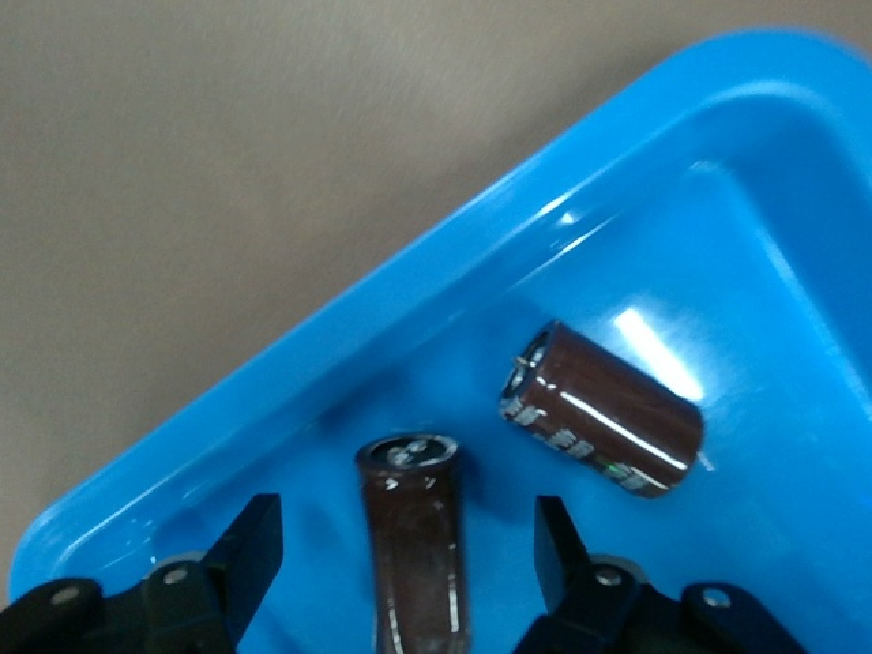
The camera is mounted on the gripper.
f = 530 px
> What's the camera depth reading for the blue tray @ column 408, row 293? Tell me briefly.
4.9 inches from the camera.
> Before grasping the blue tray @ column 408, row 293, what lateral and vertical alignment move is needed? Tell me briefly.
0.1 inches right and 2.9 inches up, roughly.
